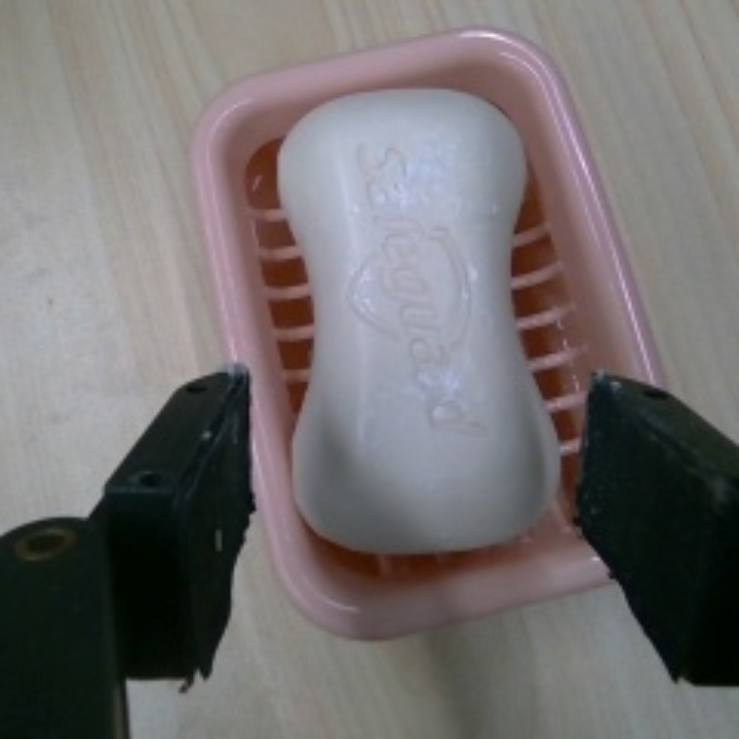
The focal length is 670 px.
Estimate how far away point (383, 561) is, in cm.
13.1
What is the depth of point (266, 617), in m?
0.16
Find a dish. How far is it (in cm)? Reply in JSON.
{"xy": [605, 260], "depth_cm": 14.0}
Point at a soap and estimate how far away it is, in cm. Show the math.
Pixel: (414, 306)
Edge pixels: (407, 89), (431, 553)
Span in the image = sqrt((431 - 407)^2 + (553 - 89)^2) = 465 px
Physical span: about 8.8 cm
Distance from the camera = focal length * physical span / span in the image = 670 * 8.8 / 465 = 12.7 cm
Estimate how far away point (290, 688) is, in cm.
15.5
